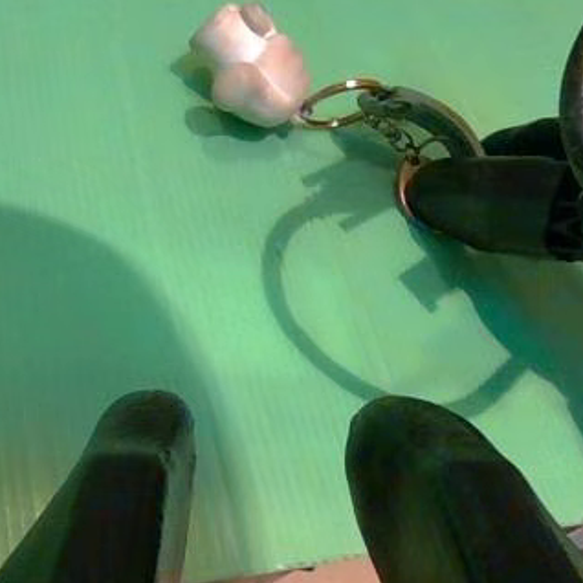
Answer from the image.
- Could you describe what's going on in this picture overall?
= A keychain with a pale pinkish charm and metal rings is over a ridged green surface, with a dark finger-like tip touching its right end. Two more dark, rounded tips reach in from the bottom edge. Strong light casts shadows across the green, including a large curved one in the middle.
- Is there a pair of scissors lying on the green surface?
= No, there isn't.
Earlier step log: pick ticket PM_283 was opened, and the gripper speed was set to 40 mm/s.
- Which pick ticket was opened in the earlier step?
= The pick ticket opened earlier was PM_283.
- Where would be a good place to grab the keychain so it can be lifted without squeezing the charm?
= By its metal ring
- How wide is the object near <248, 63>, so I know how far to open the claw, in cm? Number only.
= 4
